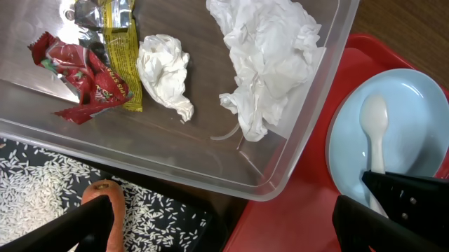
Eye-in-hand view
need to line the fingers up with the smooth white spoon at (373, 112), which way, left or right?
Right
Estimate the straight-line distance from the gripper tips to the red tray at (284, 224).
24.2 centimeters
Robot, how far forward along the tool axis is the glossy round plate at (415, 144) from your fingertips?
20.5 centimeters
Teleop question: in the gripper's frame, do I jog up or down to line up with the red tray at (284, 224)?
Down
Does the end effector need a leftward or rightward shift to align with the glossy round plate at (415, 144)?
Right
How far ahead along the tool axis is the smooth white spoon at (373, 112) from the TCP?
19.8 centimeters
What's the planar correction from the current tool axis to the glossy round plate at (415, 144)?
Right: 27.0 centimeters, then down: 9.0 centimeters
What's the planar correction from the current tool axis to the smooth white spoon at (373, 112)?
Right: 19.1 centimeters, then down: 3.8 centimeters
